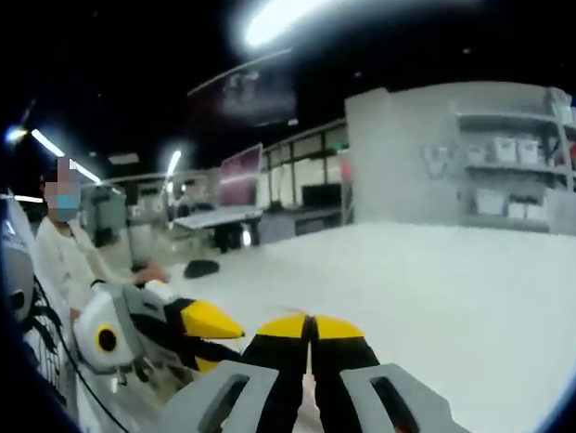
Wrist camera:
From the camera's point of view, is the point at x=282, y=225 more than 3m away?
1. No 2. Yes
1

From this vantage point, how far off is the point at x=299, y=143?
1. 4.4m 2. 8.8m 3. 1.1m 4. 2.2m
1

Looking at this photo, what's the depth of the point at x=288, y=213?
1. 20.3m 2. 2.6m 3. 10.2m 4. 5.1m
2

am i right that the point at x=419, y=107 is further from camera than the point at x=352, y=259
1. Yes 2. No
1

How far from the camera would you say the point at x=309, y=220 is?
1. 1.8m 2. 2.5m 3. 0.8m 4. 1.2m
2

